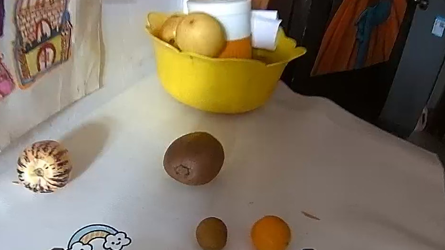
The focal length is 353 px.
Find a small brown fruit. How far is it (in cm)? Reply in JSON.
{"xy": [212, 234], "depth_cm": 28.7}
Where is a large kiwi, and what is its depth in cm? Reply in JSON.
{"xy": [192, 158], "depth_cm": 33.2}
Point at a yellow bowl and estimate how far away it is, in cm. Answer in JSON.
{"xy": [218, 83], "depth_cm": 41.1}
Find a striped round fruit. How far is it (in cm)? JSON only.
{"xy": [43, 165], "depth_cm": 30.1}
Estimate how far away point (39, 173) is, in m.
0.303
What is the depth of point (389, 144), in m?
0.475
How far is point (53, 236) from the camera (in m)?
0.287
